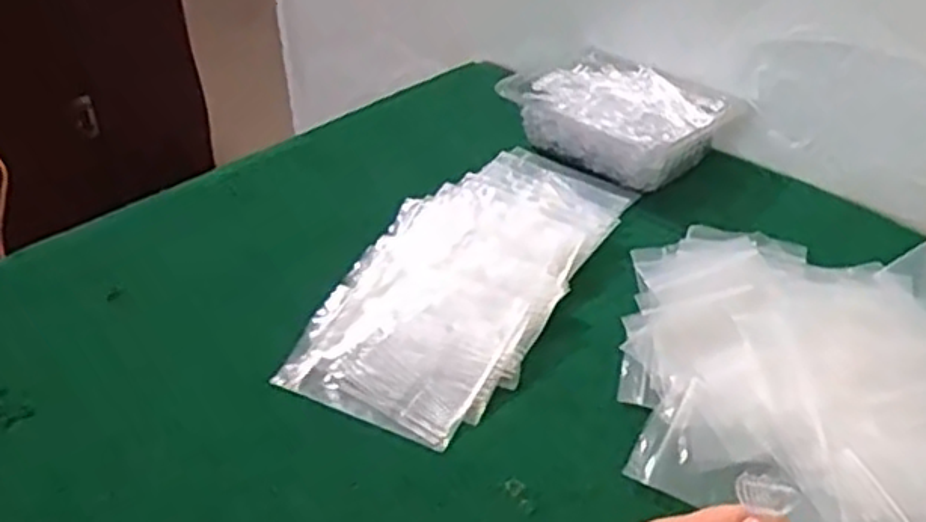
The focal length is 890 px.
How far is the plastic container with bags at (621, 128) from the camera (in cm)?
74.9
